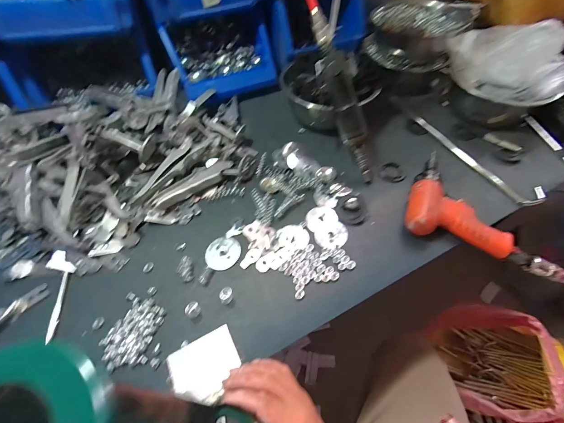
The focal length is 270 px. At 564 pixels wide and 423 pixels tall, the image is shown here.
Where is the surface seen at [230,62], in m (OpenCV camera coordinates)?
(-0.114, -0.326, 0.590)

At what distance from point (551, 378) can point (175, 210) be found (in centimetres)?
79.1

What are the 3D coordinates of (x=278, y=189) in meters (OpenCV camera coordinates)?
(-0.005, -0.035, 0.444)

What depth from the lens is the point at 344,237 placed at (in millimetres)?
397

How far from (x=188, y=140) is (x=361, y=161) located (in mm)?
289

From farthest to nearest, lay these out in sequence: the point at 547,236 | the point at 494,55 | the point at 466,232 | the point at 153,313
1. the point at 547,236
2. the point at 494,55
3. the point at 466,232
4. the point at 153,313

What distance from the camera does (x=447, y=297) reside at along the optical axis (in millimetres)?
914

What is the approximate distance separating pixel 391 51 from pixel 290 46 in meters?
0.21

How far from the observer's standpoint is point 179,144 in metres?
0.44

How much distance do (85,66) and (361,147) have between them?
535mm

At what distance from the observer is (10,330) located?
332 mm

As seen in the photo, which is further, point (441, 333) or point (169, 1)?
point (441, 333)

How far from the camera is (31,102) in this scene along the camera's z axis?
1.407 ft

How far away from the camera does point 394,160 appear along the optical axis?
0.49m

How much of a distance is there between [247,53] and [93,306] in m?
0.56

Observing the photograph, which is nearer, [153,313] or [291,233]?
[153,313]

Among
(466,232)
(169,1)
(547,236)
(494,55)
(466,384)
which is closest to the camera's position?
(466,232)

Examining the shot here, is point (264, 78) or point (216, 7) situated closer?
point (216, 7)

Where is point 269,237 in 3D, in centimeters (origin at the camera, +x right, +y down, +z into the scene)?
(-1.9, 3.7, 39.2)

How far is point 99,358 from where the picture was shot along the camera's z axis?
30.5cm

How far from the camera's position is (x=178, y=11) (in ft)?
1.53

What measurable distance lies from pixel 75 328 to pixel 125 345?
7.2 cm

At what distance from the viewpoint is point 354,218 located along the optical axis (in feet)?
1.36
